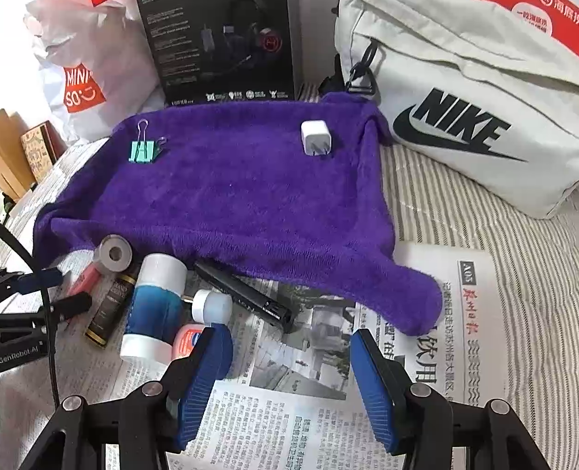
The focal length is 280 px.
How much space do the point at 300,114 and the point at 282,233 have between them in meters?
0.163

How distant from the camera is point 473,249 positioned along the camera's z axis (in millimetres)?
211

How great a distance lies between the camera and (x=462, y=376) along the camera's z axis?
0.473ft

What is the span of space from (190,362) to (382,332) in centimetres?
13.3

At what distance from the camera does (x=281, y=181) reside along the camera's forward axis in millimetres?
266

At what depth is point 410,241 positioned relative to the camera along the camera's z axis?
0.713 feet

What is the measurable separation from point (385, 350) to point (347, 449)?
68 millimetres

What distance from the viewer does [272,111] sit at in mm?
314

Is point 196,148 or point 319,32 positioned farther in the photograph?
point 319,32

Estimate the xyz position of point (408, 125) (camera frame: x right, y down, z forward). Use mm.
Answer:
(125, -118, 266)

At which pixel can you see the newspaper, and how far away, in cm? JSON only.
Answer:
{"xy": [304, 431], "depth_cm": 13.6}

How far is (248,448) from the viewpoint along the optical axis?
0.129m

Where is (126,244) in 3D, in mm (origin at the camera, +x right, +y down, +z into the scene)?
(-135, 6, 208)

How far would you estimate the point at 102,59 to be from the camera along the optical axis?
0.896ft

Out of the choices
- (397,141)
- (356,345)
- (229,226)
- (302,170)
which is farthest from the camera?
(397,141)

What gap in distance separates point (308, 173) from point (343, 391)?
19.6cm

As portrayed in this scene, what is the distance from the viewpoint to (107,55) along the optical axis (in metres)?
0.277

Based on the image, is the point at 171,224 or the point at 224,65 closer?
the point at 171,224
